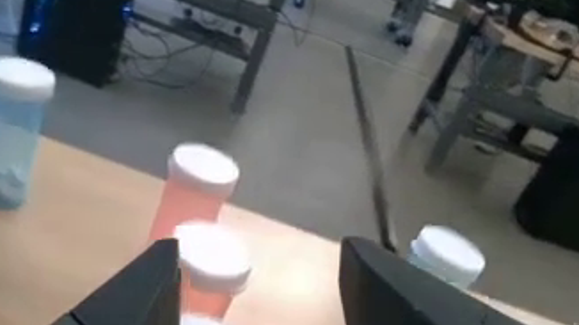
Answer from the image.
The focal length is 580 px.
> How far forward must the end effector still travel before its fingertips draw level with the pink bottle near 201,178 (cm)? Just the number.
9.9
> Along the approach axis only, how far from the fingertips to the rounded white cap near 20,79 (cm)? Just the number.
13.1
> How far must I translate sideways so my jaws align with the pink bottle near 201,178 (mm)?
left by 16
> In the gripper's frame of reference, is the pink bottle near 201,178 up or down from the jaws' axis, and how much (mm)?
down by 23
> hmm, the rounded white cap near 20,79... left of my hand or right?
left
